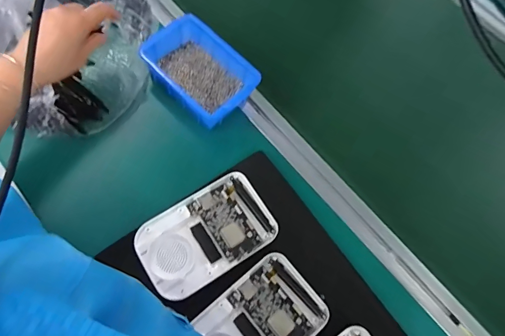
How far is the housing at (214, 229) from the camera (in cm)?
43.7
